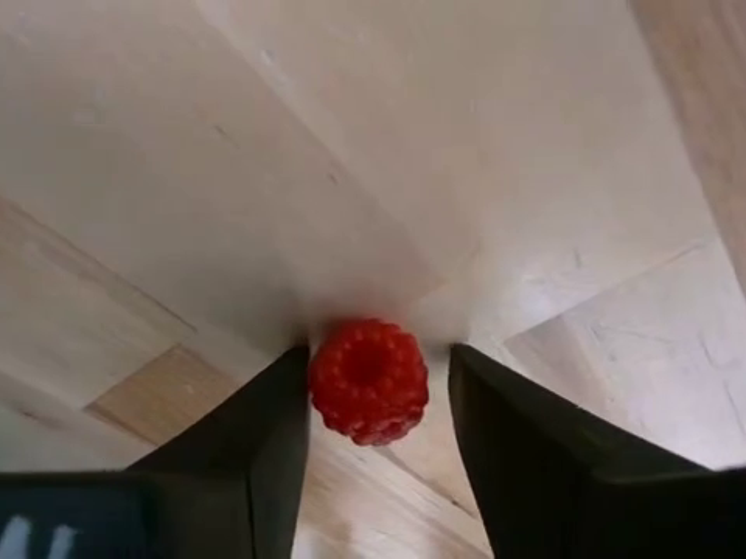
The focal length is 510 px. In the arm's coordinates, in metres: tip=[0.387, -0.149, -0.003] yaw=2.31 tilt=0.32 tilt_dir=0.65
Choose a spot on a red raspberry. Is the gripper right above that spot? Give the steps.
Red raspberry: at (367, 381)
Going straight down, the gripper lands at: (386, 366)
Gap right in the image: about -0.004 m
Gap up in the image: about 0.006 m, ignoring height (the point only appears below the landing spot because of the viewpoint)
Image right, in the arm's axes = (cos(yaw), sin(yaw)) = (cos(2.31), sin(2.31)) = (-0.674, 0.739)
Image up, in the arm's axes = (-sin(yaw), cos(yaw)) = (-0.739, -0.674)
Move = gap right * image right + gap up * image up = -0.004 * (-0.674, 0.739) + 0.006 * (-0.739, -0.674) = (-0.002, -0.007) m
Goal = tip + move = (0.387, -0.149) + (-0.002, -0.007) = (0.385, -0.156) m
Length of the move = sqrt((-0.002)^2 + (-0.007)^2) = 0.007 m
Lined up (within 0.02 m)? 0.007 < 0.02, so yes
